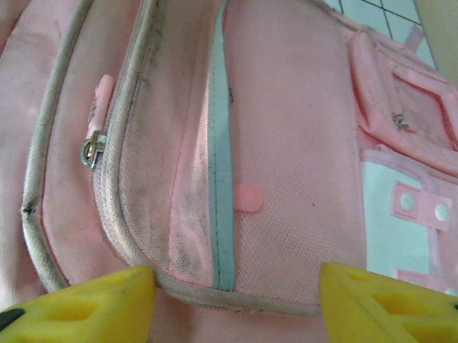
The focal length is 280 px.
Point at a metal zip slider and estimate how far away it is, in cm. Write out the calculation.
Position in the image: (94, 146)
Edge pixels: (84, 163), (101, 134)
Apparent size = sqrt((101 - 84)^2 + (163 - 134)^2) = 34 px
True size ≈ 1.3 cm
Depth = focal length * true size / apparent size = 280 * 1.3 / 34 = 10.7 cm
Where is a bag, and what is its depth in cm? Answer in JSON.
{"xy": [256, 153], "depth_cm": 14.4}
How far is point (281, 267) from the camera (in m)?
0.13
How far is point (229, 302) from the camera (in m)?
0.11
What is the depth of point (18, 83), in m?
0.12
